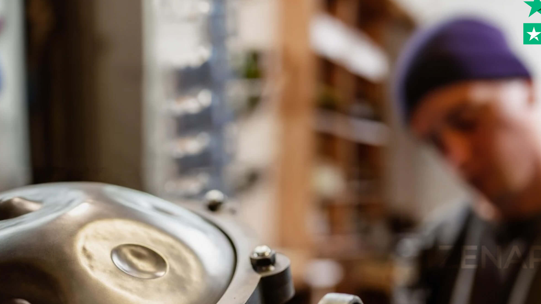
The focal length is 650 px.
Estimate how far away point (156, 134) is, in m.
1.43
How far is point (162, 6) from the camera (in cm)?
139.8
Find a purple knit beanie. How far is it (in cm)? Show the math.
Location: (451, 59)
Edge pixels: (395, 78), (506, 43)
Size in the image = √((506 - 395)² + (78 - 43)²) = 116 px
Physical size ≈ 22.6 cm
Distance from the camera = focal length · physical size / size in the image = 650 · 22.6 / 116 = 126.6 cm
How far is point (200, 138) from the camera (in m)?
1.59
